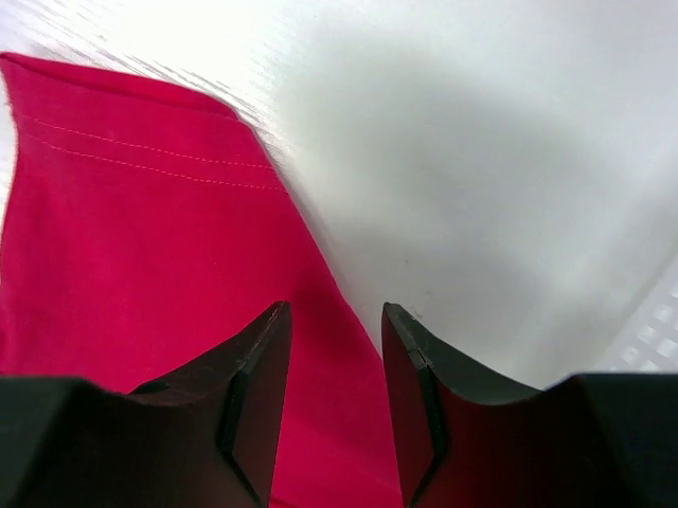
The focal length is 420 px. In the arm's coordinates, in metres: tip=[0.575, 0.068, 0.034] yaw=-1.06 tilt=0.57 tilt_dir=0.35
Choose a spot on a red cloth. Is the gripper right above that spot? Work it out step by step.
Red cloth: at (156, 232)
Where the gripper would land: (330, 285)
Offset right in the image ≈ -0.066 m
Offset up in the image ≈ 0.025 m
Image right, in the arm's axes = (cos(yaw), sin(yaw)) = (cos(-1.06), sin(-1.06)) = (0.489, -0.872)
Image up, in the arm's axes = (-sin(yaw), cos(yaw)) = (0.872, 0.489)
Move = offset right * image right + offset up * image up = -0.066 * (0.489, -0.872) + 0.025 * (0.872, 0.489) = (-0.010, 0.070) m
Target = tip + move = (0.575, 0.068) + (-0.010, 0.070) = (0.565, 0.138) m
Distance to move = sqrt((-0.010)^2 + 0.070^2) = 0.071 m
Lined up (within 0.02 m)? 0.071 >= 0.02, so no
